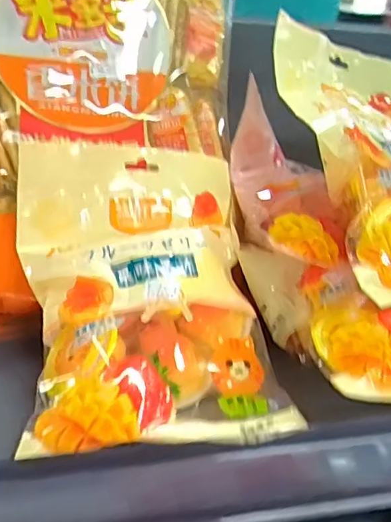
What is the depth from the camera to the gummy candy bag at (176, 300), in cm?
34.9
